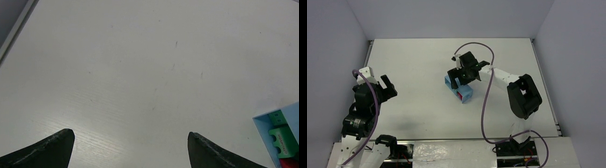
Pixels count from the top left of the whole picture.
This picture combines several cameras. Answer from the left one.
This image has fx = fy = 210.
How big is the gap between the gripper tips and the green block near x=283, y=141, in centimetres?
about 38.2 cm

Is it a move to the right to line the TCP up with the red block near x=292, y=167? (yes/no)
yes

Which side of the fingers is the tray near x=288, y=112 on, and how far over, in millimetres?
right 273 mm

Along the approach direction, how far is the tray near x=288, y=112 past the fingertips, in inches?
about 6.1 in

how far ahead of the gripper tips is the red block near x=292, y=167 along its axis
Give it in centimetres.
about 9.4 cm

